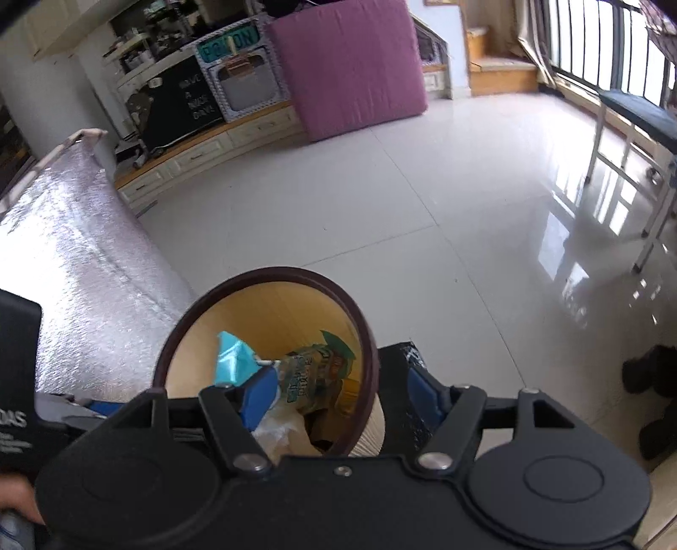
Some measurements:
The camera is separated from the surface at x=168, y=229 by 1.519 metres.
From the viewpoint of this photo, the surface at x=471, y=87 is 1.618 metres away.
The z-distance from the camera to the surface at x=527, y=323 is 0.755 metres.
